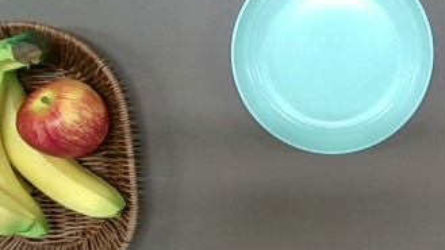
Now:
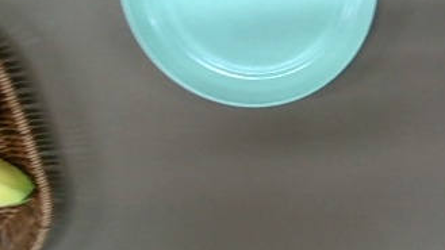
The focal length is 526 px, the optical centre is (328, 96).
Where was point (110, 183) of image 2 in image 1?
[185, 210]
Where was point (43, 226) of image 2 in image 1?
[126, 241]
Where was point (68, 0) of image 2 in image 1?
[182, 53]
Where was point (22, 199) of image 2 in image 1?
[116, 213]
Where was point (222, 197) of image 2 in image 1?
[279, 234]
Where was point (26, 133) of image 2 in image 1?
[130, 156]
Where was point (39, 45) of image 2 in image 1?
[151, 86]
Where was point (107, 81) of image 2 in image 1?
[200, 122]
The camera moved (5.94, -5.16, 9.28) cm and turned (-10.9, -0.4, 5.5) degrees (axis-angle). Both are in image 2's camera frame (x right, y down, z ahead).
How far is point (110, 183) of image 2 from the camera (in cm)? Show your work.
In image 1: (185, 210)
Lens distortion: small
Corrected for the turn = (185, 210) rotated by (10.9, 0.4, -5.5) degrees = (199, 121)
Parallax in x = 199 − 110 = 89 px
Pixels from centre = 199 − 328 = -129 px
Depth = (focal length × move right − pixels from centre × move ahead) ÷ parallax = (526 × 5.94 − (-129) × 9.28) ÷ 89 = (3124.44 − (-1197.12)) ÷ 89 = 4321.56 ÷ 89 = 48.6 cm
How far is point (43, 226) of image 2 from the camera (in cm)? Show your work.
In image 1: (126, 241)
Lens distortion: small
Corrected for the turn = (126, 241) rotated by (10.9, 0.4, -5.5) degrees = (147, 155)
Parallax in x = 147 − 43 = 104 px
Pixels from centre = 147 − 328 = -181 px
Depth = (focal length × move right − pixels from centre × move ahead) ÷ parallax = (526 × 5.94 − (-181) × 9.28) ÷ 104 = (3124.44 − (-1679.68)) ÷ 104 = 4804.12 ÷ 104 = 46.2 cm
